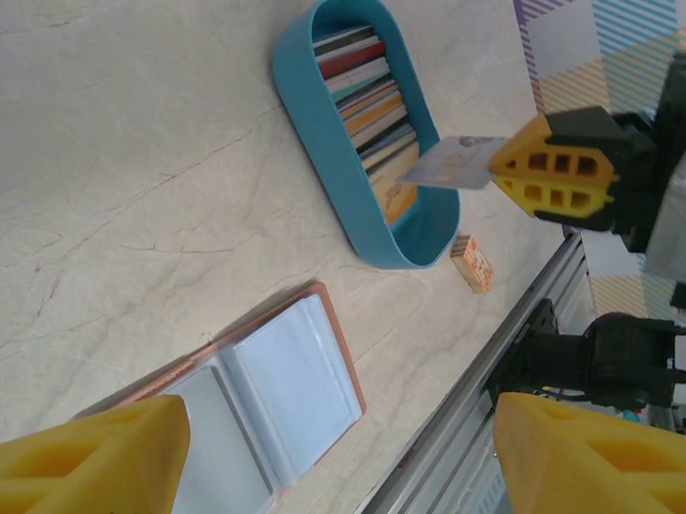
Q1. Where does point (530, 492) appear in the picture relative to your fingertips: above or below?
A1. Below.

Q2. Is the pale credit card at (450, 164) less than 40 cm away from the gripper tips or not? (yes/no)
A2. Yes.

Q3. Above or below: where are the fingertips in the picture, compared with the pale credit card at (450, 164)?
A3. Below.

